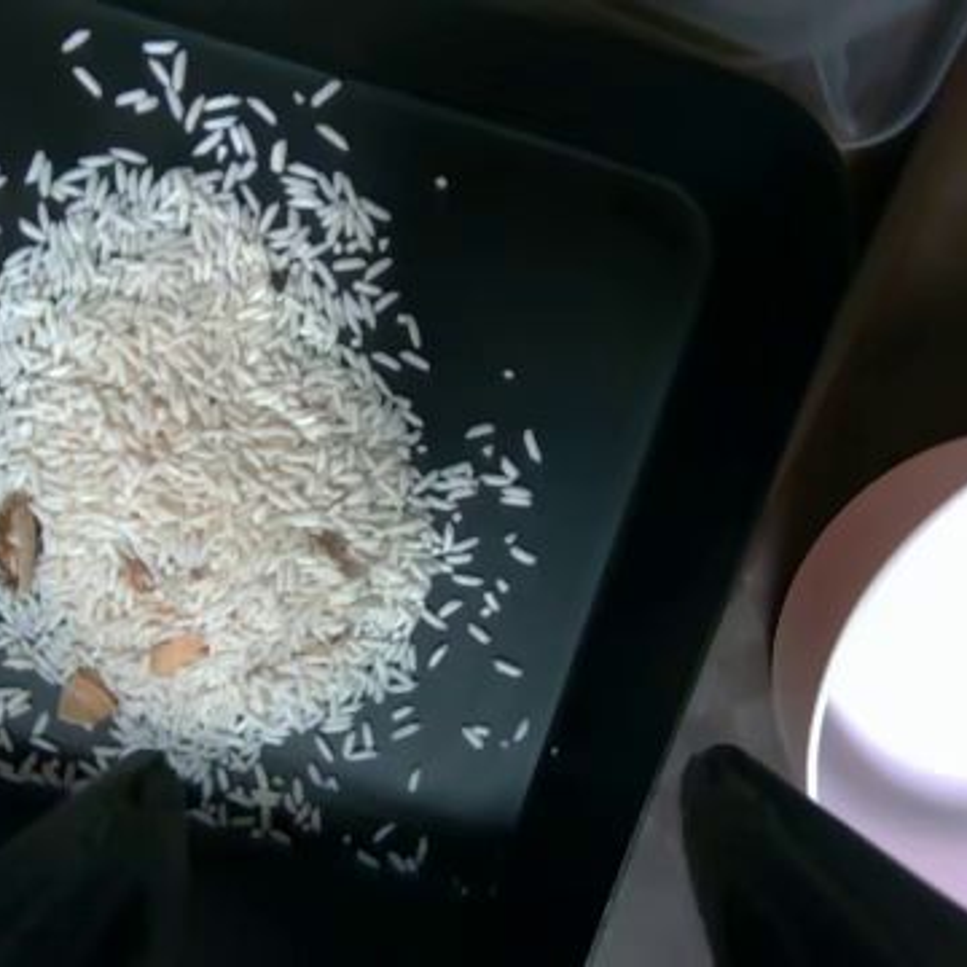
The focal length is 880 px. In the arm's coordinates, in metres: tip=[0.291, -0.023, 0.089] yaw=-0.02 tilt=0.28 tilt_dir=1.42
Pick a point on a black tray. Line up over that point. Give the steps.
Black tray: pixel (624, 253)
Going straight down, the gripper lands at: (403, 563)
Gap right in the picture ≈ 0.045 m
Gap up in the picture ≈ 0.066 m
Picture right, in the arm's axes = (cos(yaw), sin(yaw)) = (cos(-0.02), sin(-0.02)) = (1.000, -0.020)
Picture up, in the arm's axes = (-sin(yaw), cos(yaw)) = (0.020, 1.000)
Move = gap right × picture right + gap up × picture up = 0.045 × (1.000, -0.020) + 0.066 × (0.020, 1.000) = (0.046, 0.065) m
New position = tip + move = (0.291, -0.023) + (0.046, 0.065) = (0.337, 0.042) m
Distance to move = √(0.046² + 0.065²) = 0.080 m
Already lined up (within 0.02 m)? 0.080 ≥ 0.02, so no
